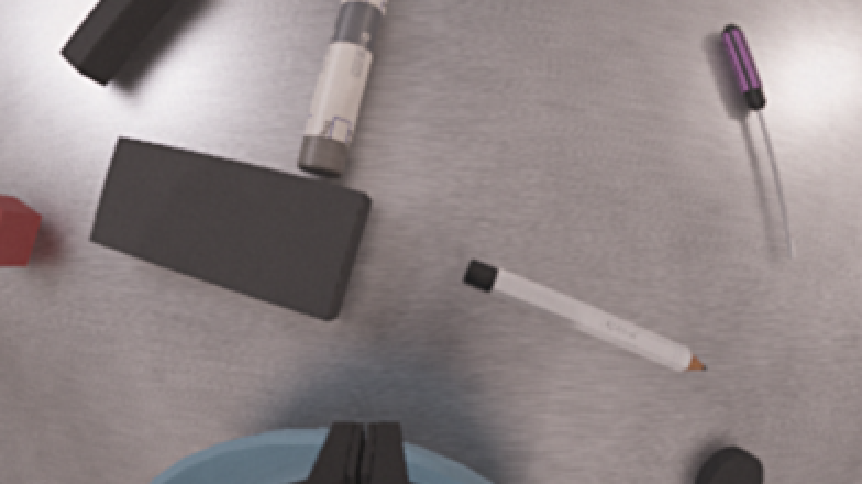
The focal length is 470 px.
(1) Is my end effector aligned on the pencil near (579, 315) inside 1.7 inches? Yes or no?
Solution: No.
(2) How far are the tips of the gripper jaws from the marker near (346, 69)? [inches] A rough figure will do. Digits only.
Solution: 5
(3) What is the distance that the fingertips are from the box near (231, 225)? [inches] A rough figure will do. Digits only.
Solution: 4
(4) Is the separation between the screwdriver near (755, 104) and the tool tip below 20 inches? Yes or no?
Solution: Yes.
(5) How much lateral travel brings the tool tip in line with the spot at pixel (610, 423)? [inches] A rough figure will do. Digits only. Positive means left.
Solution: -4
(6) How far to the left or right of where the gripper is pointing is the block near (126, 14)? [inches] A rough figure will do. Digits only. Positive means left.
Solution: +5
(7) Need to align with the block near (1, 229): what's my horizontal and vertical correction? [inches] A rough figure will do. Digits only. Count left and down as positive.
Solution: (+7, -2)
